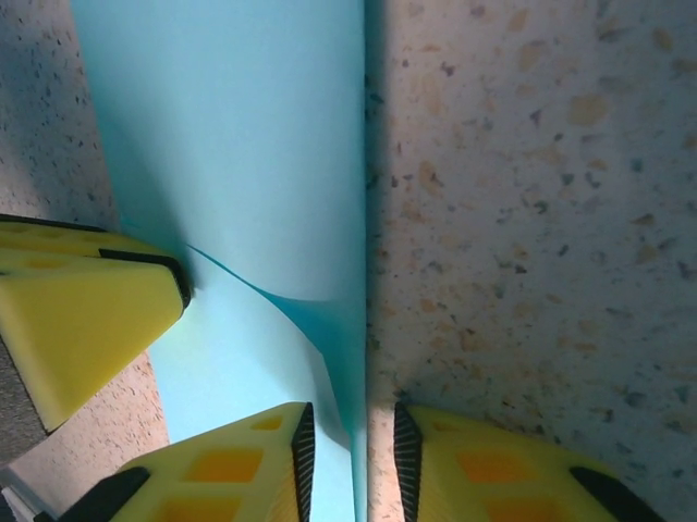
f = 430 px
nearest pick (pixel (x=335, y=313), pixel (x=119, y=415)): pixel (x=335, y=313)
depth at pixel (x=569, y=321): 65 millimetres
est. distance pixel (x=119, y=415) to pixel (x=449, y=369): 186 millimetres
viewer distance to pixel (x=395, y=119): 70 millimetres
Euclidean pixel (x=395, y=119)–pixel (x=505, y=213): 24 millimetres
dist pixel (x=335, y=313) to pixel (x=569, y=321): 46 millimetres
